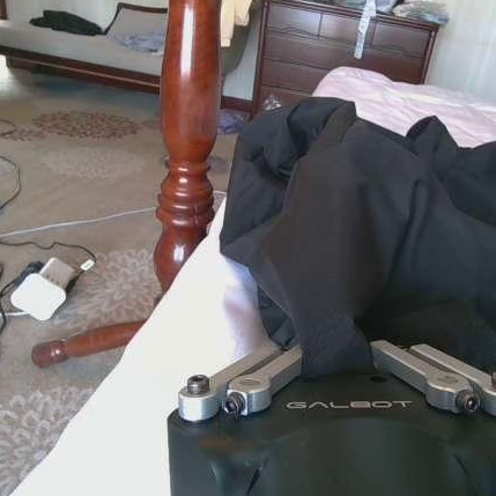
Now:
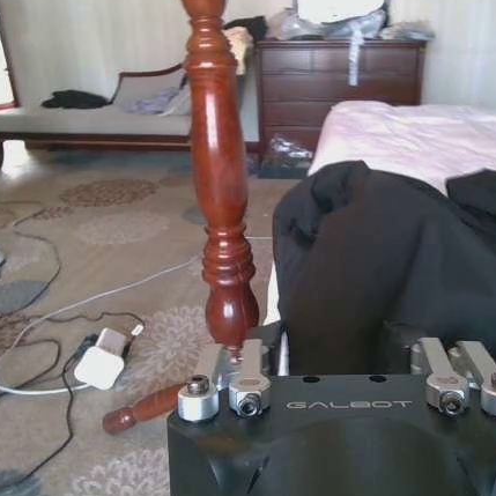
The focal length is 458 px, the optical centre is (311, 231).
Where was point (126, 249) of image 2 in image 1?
[94, 183]
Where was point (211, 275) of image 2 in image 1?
[164, 213]
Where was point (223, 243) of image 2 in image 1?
[183, 180]
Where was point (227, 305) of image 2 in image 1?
[178, 248]
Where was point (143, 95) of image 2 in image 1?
[140, 30]
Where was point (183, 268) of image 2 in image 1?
[149, 212]
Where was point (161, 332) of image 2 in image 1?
[113, 272]
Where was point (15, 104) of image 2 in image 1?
[1, 17]
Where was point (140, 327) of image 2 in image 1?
[91, 263]
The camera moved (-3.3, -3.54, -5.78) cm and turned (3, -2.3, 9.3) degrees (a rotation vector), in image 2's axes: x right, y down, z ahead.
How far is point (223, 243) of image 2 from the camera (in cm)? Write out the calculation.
Match in image 1: (183, 180)
Lens distortion: small
With the camera's turn undone = (183, 180) rotated by (-3, 2.3, -9.3) degrees = (198, 224)
Parallax in x = 198 - 223 = -25 px
Pixels from centre = 198 - 311 = -113 px
Depth = (focal length * move right - pixels from centre * move ahead) / parallax = (458 * (-3.3) - (-113) * (-5.78)) / (-25) = (-1511.4 - 653.14) / (-25) = -2164.54 / (-25) = 86.6 cm
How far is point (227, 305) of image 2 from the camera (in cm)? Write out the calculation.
Match in image 1: (178, 248)
Lens distortion: small
With the camera's turn undone = (178, 248) rotated by (-3, 2.3, -9.3) degrees = (203, 291)
Parallax in x = 203 - 227 = -24 px
Pixels from centre = 203 - 311 = -108 px
Depth = (focal length * move right - pixels from centre * move ahead) / parallax = (458 * (-3.3) - (-108) * (-5.78)) / (-24) = (-1511.4 - 624.24) / (-24) = -2135.64 / (-24) = 89.0 cm
